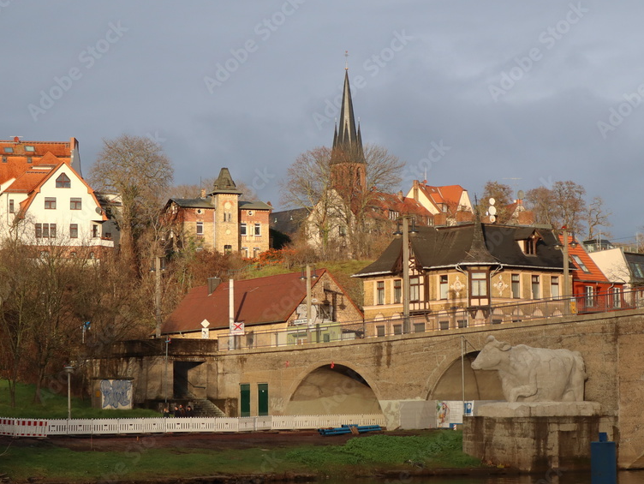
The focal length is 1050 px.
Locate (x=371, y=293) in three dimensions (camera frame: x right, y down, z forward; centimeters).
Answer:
(329, 343, 7048)

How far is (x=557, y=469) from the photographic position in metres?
40.4

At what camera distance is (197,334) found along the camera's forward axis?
74611 mm

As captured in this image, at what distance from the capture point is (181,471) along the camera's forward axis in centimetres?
3753

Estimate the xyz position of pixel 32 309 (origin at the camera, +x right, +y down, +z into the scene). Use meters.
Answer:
(-16.82, 3.93, 60.90)

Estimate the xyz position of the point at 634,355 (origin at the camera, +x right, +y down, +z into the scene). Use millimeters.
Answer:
(11852, 4295, 40244)

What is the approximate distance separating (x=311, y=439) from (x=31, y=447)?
1208 cm

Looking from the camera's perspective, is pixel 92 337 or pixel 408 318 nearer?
pixel 408 318

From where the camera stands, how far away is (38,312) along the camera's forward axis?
61.0 meters

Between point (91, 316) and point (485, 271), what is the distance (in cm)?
2543

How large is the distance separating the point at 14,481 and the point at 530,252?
40983 millimetres

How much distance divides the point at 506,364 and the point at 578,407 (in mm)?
3160

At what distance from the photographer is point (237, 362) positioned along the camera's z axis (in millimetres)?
65040

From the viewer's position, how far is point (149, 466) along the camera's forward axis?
123ft

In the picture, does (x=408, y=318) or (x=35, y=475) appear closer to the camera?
(x=35, y=475)

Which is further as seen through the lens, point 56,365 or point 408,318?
point 56,365

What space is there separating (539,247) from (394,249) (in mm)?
9470

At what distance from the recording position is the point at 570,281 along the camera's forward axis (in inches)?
2715

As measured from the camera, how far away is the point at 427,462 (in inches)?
1619

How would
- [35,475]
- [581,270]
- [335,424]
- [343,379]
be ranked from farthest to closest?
[581,270]
[343,379]
[335,424]
[35,475]

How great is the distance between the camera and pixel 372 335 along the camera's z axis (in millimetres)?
55171

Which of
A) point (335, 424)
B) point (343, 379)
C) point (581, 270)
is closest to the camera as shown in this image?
point (335, 424)

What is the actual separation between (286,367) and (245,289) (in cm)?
1777
